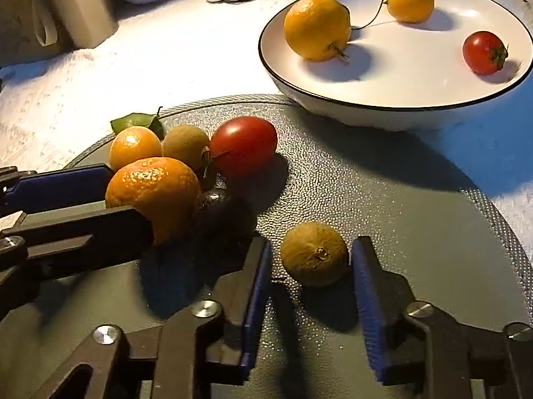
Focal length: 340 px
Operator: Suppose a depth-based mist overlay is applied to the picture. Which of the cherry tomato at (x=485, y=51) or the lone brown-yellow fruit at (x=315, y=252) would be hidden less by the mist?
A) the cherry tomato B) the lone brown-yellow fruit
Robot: B
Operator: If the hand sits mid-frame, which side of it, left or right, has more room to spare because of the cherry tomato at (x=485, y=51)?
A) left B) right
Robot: A
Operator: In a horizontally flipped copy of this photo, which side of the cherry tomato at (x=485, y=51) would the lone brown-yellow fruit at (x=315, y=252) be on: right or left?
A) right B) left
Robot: A
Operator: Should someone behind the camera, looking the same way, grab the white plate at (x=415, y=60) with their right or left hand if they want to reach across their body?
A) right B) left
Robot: B
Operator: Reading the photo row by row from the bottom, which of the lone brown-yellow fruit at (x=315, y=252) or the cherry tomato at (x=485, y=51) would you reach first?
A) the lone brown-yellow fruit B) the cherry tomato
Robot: A
